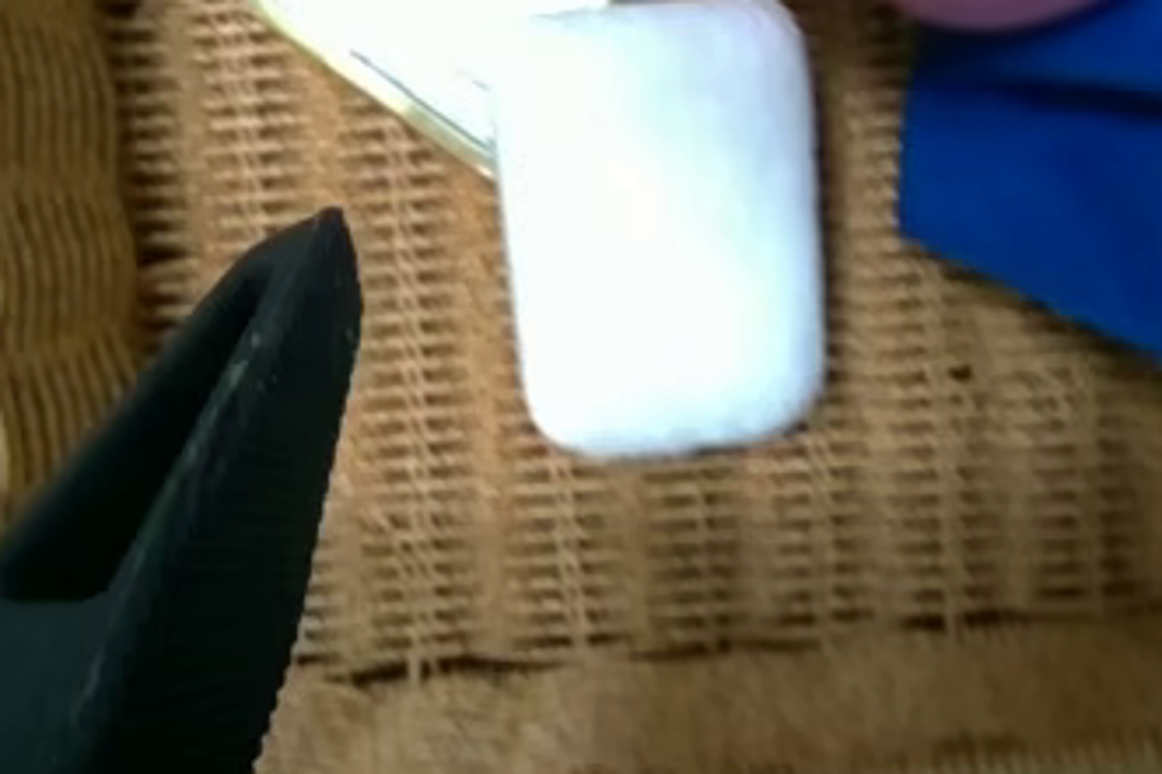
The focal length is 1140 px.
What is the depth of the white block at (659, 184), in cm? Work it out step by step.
True size ≈ 8.7 cm
Edges: (643, 5), (683, 452)
Size in the image = √((683 − 643)² + (452 − 5)²) = 449 px
Distance from the camera = focal length × true size ÷ size in the image = 1140 × 8.7 ÷ 449 = 22.1 cm
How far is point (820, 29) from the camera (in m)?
0.239
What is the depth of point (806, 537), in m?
0.241
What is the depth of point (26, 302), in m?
0.201
